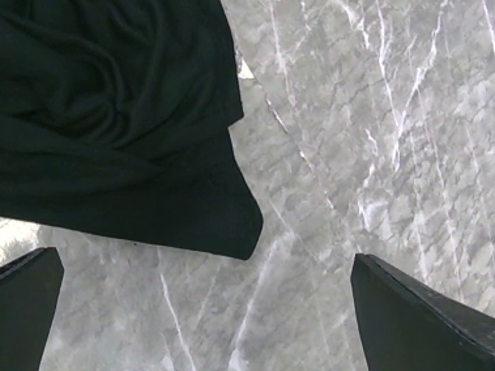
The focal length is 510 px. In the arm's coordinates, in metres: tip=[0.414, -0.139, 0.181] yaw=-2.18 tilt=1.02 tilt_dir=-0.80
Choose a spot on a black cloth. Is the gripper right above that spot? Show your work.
Black cloth: pixel (22, 42)
Spot straight below the gripper: (137, 260)
Offset right in the image ≈ -0.065 m
Offset up in the image ≈ 0.105 m
Image right, in the arm's axes = (cos(yaw), sin(yaw)) = (cos(-2.18), sin(-2.18)) = (-0.572, -0.820)
Image up, in the arm's axes = (-sin(yaw), cos(yaw)) = (0.820, -0.572)
Move = offset right · image right + offset up · image up = -0.065 · (-0.572, -0.820) + 0.105 · (0.820, -0.572) = (0.123, -0.007) m
Goal = tip + move = (0.414, -0.139) + (0.123, -0.007) = (0.537, -0.146) m
Distance to move = √(0.123² + (-0.007)²) = 0.123 m
Lined up (within 0.02 m)? 0.123 ≥ 0.02, so no
